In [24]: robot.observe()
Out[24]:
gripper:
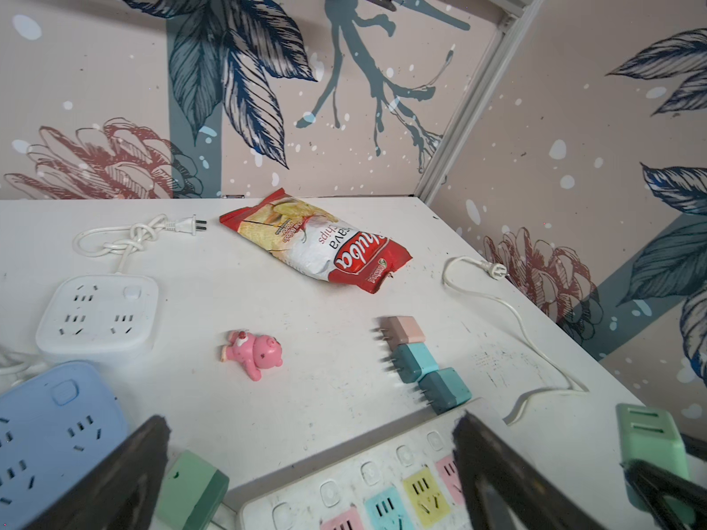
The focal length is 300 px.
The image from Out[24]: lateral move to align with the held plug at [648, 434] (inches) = 8.0 right
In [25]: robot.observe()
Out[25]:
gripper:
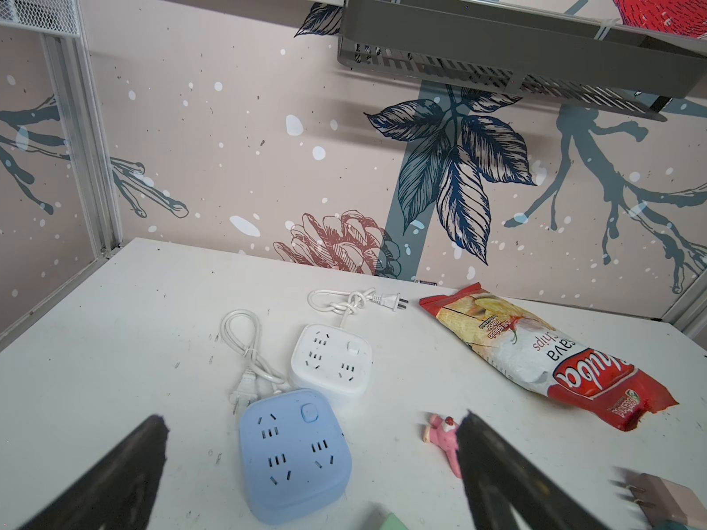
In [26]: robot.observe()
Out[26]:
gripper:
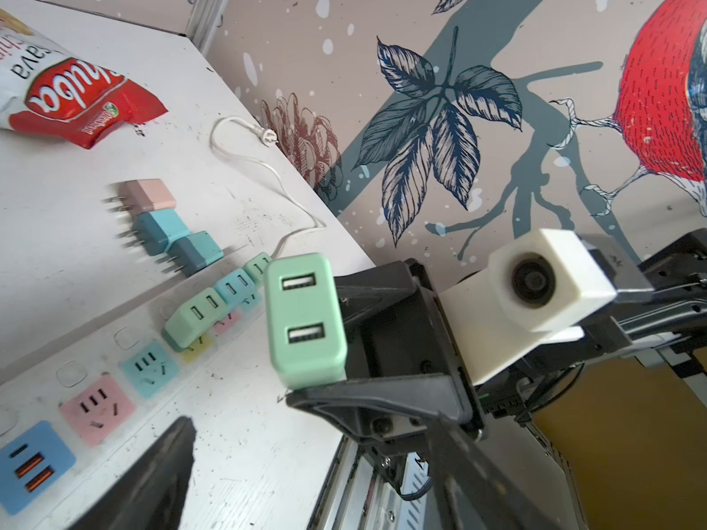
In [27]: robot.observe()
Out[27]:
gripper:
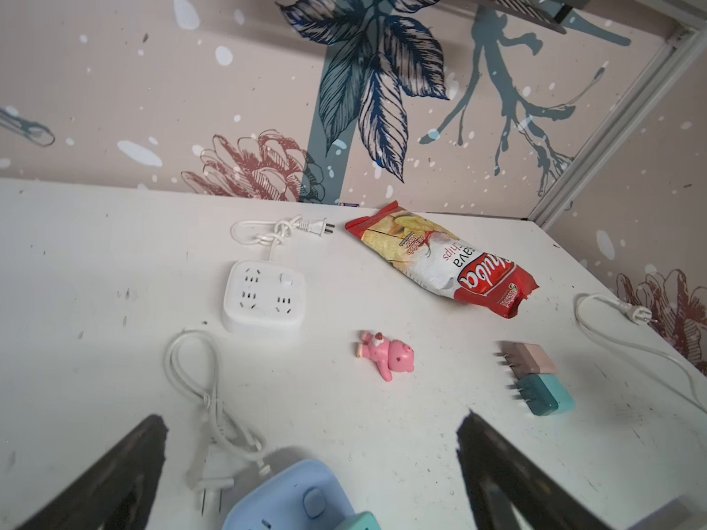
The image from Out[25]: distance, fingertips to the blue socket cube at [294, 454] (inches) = 8.5
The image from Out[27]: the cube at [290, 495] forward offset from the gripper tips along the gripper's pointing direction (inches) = 2.7
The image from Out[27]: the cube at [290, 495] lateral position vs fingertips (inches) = 0.5 left
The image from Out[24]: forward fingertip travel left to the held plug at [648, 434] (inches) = 2.0
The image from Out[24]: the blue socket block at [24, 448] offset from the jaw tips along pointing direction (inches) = 3.0
